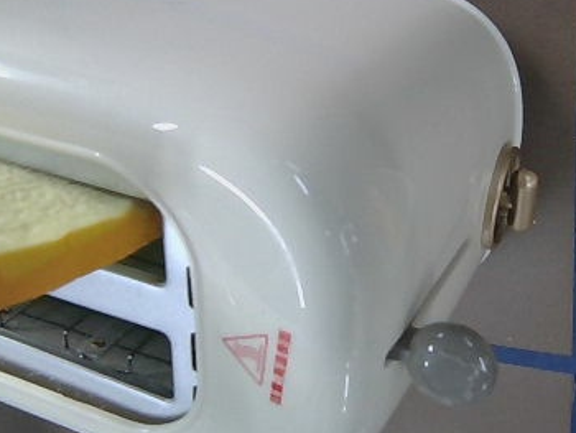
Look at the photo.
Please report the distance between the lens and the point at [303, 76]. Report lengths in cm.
roughly 20.2 cm
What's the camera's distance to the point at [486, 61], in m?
roughly 0.267 m
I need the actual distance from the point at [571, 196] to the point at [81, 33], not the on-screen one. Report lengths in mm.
roughly 202 mm
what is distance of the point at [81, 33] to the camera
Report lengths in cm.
roughly 22.5 cm
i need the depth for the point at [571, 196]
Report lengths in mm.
roughly 310 mm
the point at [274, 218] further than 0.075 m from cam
yes
